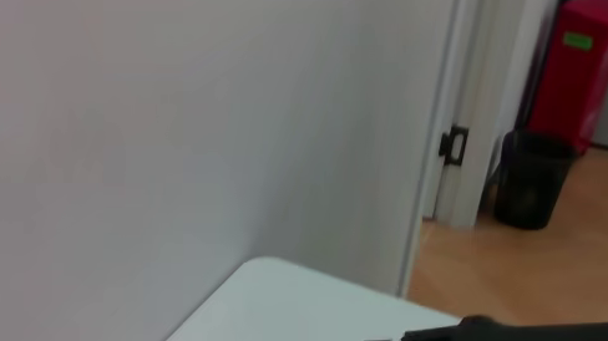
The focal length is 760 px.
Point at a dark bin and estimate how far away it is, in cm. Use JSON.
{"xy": [537, 161], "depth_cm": 219.1}
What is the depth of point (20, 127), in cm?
38.4
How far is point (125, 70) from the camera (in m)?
0.45
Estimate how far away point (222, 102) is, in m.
0.58
